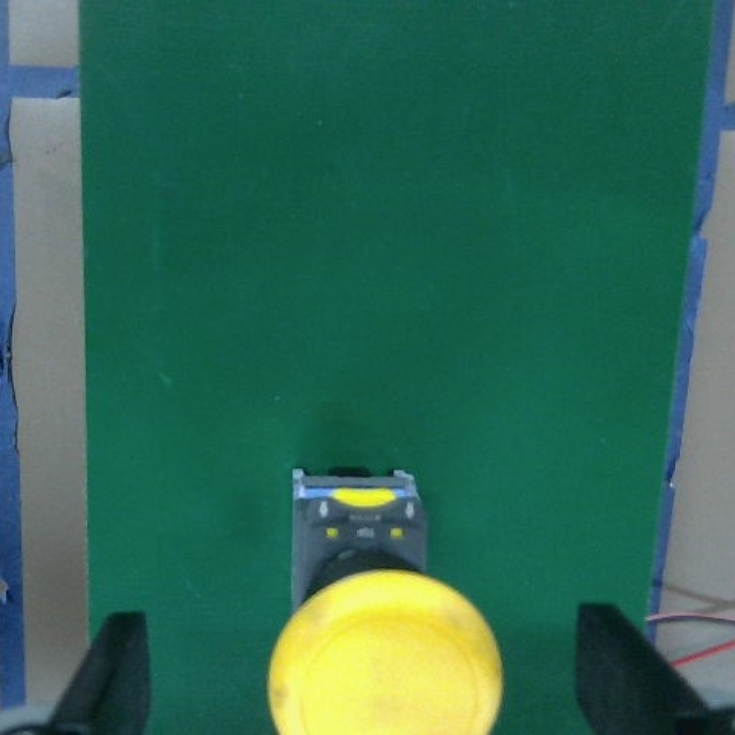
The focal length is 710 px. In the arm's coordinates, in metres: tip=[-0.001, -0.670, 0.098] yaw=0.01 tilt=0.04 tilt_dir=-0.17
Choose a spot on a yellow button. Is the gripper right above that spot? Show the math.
Yellow button: at (388, 654)
Where the gripper would land: (357, 624)
Error right in the picture ~ 0.004 m
Error up in the picture ~ 0.005 m, ignoring height (the point only appears below the landing spot because of the viewpoint)
Picture right, in the arm's axes = (cos(yaw), sin(yaw)) = (cos(0.01), sin(0.01)) = (1.000, 0.010)
Picture up, in the arm's axes = (-sin(yaw), cos(yaw)) = (-0.010, 1.000)
Move = error right * picture right + error up * picture up = 0.004 * (1.000, 0.010) + 0.005 * (-0.010, 1.000) = (0.004, 0.005) m
Target = tip + move = (-0.001, -0.670) + (0.004, 0.005) = (0.003, -0.665) m
Length of the move = sqrt(0.004**2 + 0.005**2) = 0.006 m
Lined up (within 0.02 m)? 0.006 < 0.02, so yes
